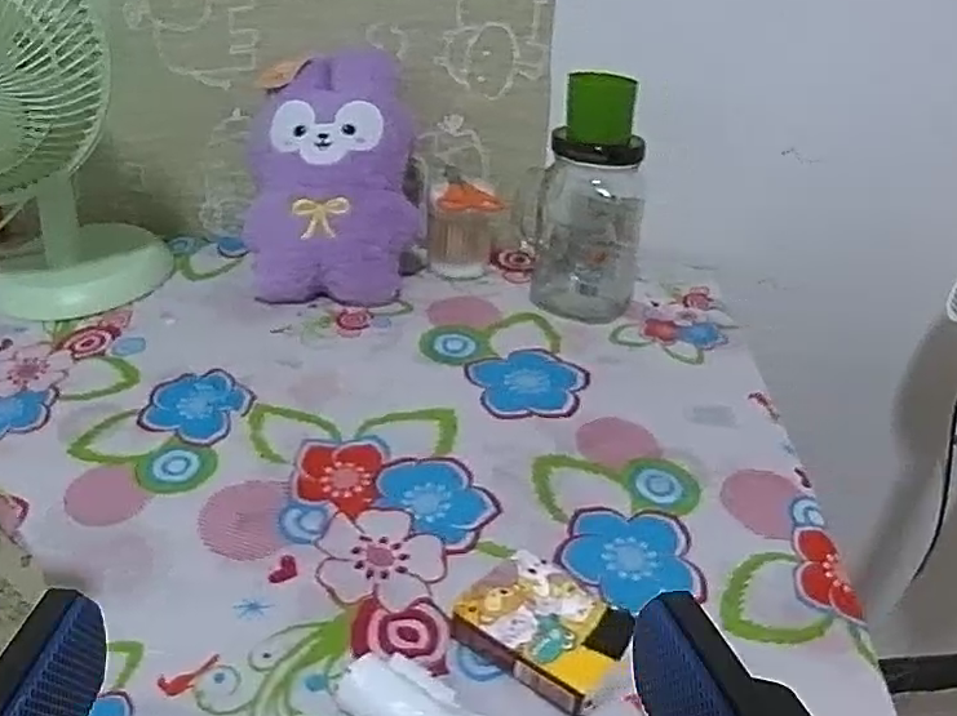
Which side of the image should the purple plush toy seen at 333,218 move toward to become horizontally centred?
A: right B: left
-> A
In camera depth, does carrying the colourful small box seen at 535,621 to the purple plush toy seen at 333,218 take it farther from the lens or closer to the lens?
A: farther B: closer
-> A
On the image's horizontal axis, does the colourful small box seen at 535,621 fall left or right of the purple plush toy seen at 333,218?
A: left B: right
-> B
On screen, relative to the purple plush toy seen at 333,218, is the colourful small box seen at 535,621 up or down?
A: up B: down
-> B
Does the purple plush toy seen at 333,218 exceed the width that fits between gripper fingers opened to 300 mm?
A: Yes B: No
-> B
